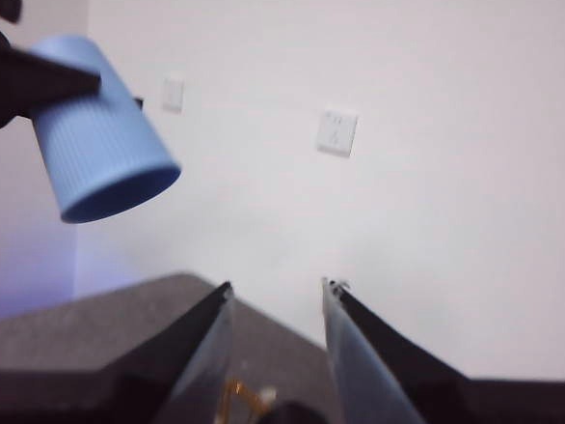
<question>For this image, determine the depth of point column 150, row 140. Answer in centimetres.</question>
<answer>Roughly 24.0 centimetres.</answer>
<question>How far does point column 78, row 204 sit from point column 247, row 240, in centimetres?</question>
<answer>Close to 89.4 centimetres.</answer>
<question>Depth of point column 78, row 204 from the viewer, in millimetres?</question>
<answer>Maybe 221 millimetres.</answer>
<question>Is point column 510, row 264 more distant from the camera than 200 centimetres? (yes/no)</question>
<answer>No</answer>
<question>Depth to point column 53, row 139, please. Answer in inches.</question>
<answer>That's 9.0 inches.</answer>
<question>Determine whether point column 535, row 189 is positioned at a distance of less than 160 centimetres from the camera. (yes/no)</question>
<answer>Yes</answer>
